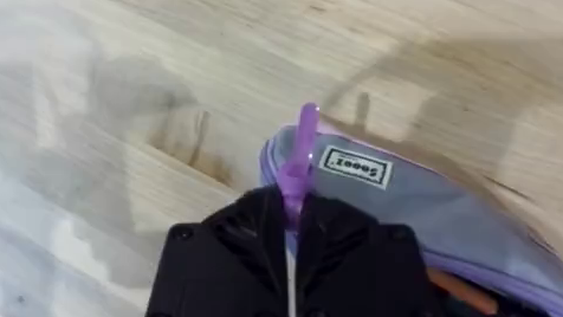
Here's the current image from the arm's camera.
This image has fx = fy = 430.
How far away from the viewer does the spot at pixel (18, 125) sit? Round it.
Approx. 39 cm

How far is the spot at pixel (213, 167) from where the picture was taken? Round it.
Approx. 34 cm

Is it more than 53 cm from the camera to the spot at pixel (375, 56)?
No

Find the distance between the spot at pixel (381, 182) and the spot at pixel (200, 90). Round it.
Approx. 17 cm

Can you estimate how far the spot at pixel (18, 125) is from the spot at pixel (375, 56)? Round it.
Approx. 32 cm

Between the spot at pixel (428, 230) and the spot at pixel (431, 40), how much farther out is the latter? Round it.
Approx. 6 cm

